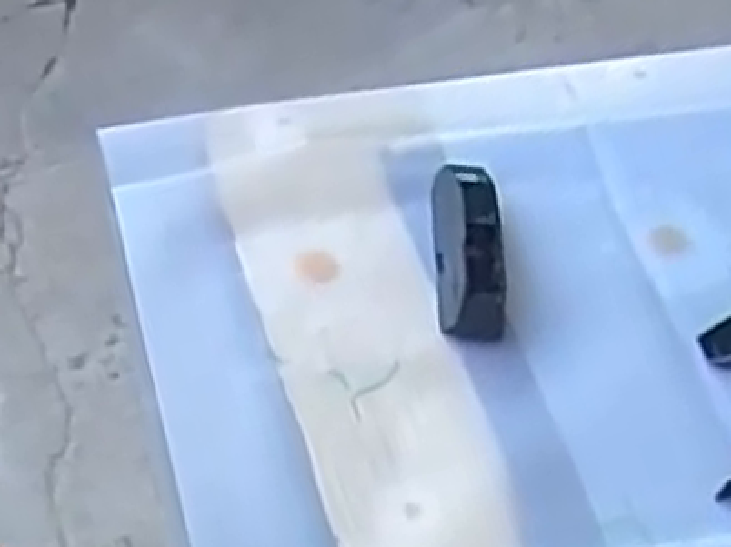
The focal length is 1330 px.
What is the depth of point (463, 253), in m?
0.463
